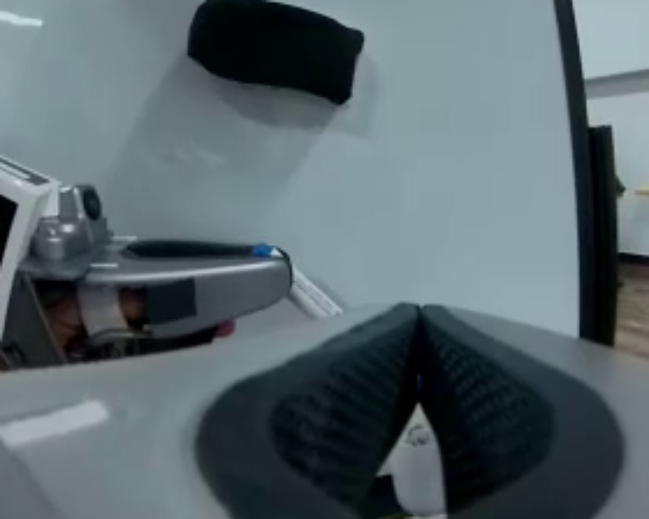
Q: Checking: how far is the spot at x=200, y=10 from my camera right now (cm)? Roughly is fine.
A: 20 cm
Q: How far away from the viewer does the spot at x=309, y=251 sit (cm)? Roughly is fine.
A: 28 cm
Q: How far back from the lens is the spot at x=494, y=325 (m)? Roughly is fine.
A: 0.10 m
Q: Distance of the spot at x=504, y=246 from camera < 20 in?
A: yes
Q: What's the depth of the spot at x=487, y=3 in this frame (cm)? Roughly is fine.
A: 21 cm
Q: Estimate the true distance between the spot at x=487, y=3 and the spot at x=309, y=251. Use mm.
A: 250 mm
